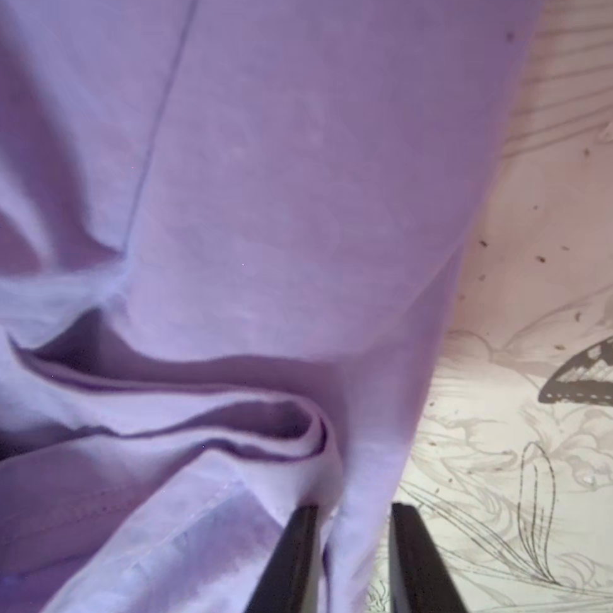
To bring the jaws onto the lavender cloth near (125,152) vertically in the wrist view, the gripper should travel 7.4 cm up.
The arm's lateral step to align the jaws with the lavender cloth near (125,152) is 4.2 cm left.
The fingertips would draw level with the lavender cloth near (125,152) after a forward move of 1.6 cm.
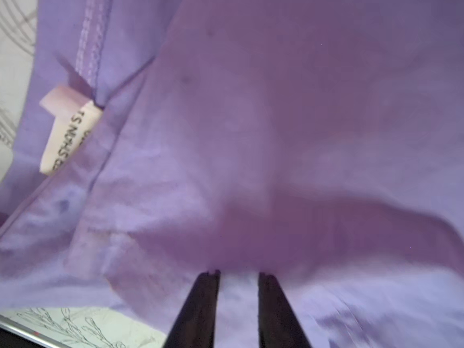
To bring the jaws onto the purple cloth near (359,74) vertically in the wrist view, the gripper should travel 6.6 cm up.
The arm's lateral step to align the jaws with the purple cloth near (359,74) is 3.8 cm right.
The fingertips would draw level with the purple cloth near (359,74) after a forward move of 2.3 cm.
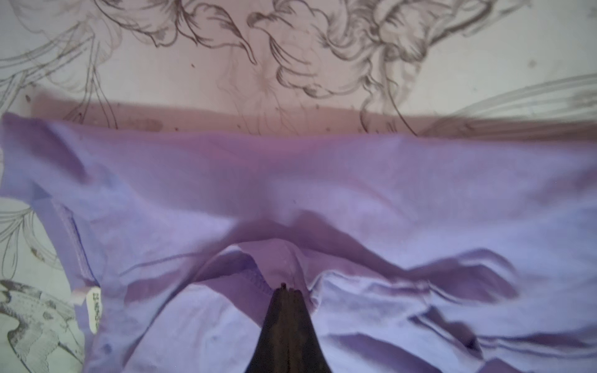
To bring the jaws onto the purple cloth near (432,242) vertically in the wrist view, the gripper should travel 1.1 cm up.
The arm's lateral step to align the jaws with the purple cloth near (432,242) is 7.6 cm right.
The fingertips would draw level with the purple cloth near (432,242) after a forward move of 2.3 cm.
